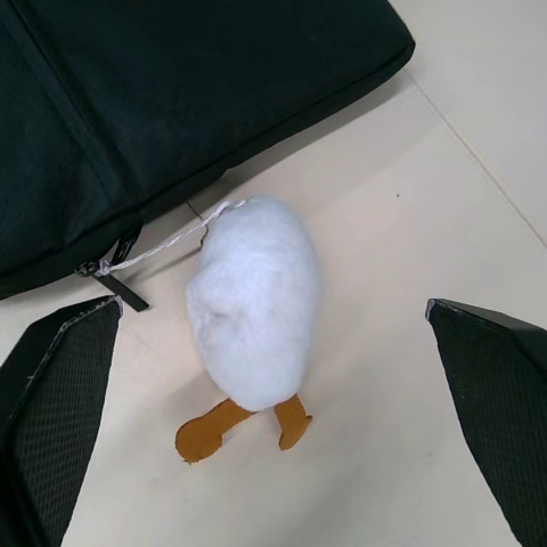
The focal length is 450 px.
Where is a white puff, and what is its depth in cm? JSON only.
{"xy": [253, 293], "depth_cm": 17.8}
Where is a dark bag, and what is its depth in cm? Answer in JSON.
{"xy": [40, 128], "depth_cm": 18.7}
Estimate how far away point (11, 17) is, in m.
0.196
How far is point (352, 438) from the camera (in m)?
0.208
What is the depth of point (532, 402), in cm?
6.9
